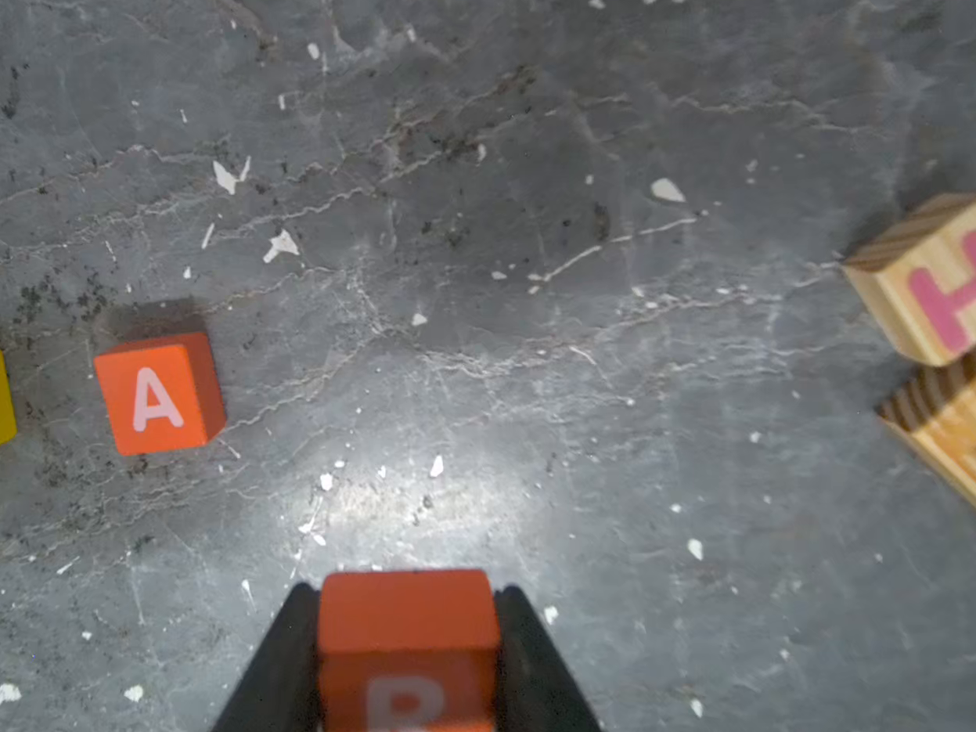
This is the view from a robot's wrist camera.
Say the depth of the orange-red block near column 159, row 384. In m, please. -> 0.154 meters
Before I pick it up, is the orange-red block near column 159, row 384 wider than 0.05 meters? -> No
